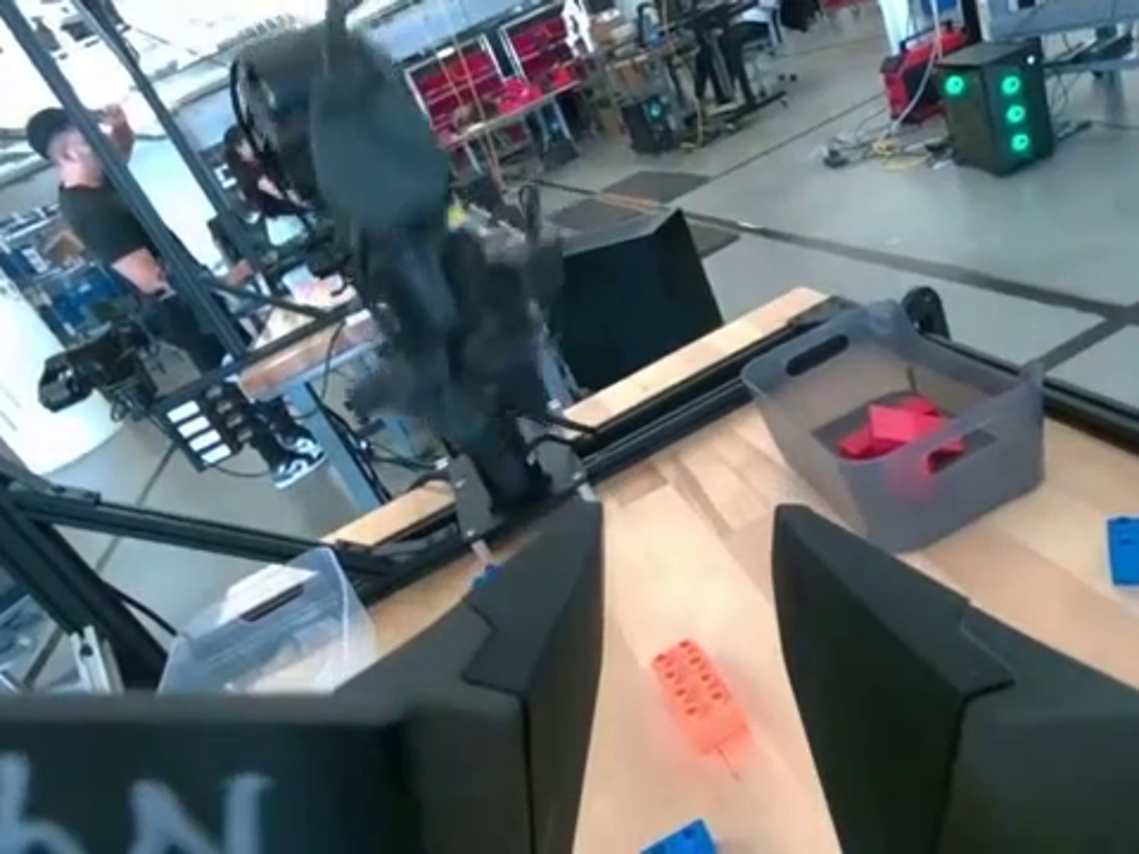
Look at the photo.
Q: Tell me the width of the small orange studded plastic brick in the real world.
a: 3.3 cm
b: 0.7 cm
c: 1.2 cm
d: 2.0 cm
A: a
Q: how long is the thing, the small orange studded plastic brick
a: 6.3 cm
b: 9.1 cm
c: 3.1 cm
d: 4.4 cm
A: a
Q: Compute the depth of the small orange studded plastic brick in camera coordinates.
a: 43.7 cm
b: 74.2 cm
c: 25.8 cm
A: a
